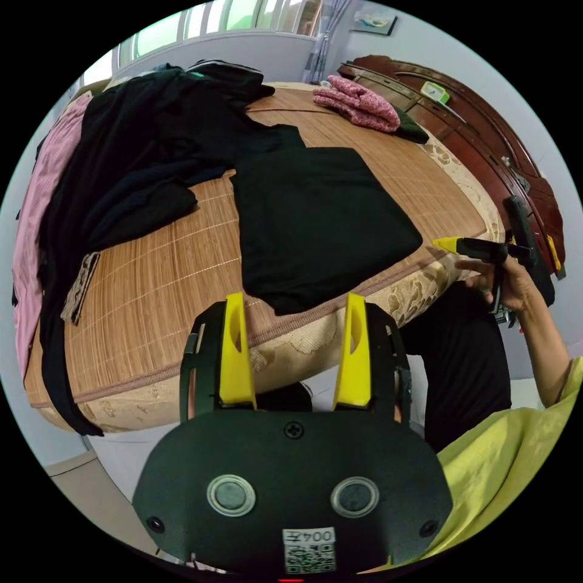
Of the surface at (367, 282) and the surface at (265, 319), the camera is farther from the surface at (367, 282).
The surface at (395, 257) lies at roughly 26.7 cm from the camera.
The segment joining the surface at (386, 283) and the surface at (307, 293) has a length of 15.3 cm.
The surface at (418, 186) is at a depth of 41.2 cm.
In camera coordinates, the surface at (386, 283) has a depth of 27.2 cm.
